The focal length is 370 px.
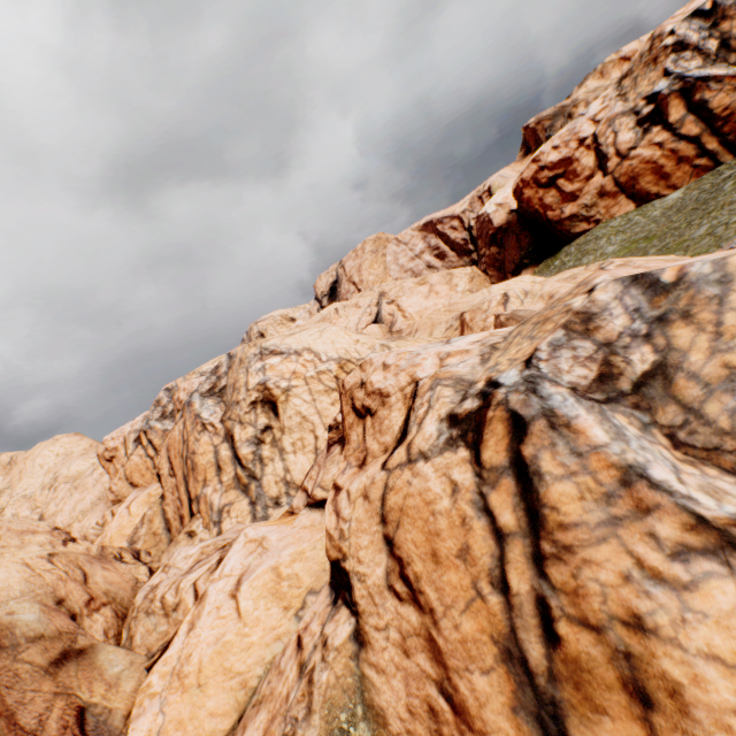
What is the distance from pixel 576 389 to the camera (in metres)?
5.95

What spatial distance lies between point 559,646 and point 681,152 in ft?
147

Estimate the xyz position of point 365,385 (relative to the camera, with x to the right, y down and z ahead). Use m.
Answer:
(-0.09, 0.55, 11.30)

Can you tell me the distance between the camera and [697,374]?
18.0 feet

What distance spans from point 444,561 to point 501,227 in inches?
2076

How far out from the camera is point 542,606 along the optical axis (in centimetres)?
532

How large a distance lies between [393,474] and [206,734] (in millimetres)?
8637

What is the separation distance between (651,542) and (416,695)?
5.41 m

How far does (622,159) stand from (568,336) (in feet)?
136

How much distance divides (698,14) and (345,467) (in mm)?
50028

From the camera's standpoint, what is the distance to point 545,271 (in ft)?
135

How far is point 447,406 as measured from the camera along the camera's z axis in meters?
7.79

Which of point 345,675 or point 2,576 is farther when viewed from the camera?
point 2,576

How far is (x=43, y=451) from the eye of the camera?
51.2 m

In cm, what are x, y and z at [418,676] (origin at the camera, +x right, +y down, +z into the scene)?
(96, 590, 704)

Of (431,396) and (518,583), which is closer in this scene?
(518,583)

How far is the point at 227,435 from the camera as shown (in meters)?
25.0

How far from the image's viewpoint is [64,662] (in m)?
10.7

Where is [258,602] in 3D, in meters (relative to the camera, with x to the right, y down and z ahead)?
(-3.38, 7.21, 11.34)

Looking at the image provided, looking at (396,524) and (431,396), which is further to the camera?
(431,396)

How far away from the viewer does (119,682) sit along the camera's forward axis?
1102cm

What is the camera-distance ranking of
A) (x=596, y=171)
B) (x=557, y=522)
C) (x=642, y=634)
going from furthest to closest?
1. (x=596, y=171)
2. (x=557, y=522)
3. (x=642, y=634)

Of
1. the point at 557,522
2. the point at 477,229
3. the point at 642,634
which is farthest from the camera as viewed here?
the point at 477,229
